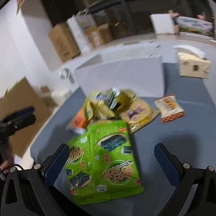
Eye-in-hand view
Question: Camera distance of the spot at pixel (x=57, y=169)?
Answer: 7.3 cm.

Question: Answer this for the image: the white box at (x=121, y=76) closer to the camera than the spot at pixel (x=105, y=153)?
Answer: Nope.

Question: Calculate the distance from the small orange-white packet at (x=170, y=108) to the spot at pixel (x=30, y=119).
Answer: 27.8 cm.

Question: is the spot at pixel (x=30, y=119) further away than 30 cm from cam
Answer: Nope.

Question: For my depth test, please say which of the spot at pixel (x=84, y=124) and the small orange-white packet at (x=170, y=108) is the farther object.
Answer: The spot at pixel (x=84, y=124).

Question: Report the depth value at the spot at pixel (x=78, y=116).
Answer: 30.9 cm.

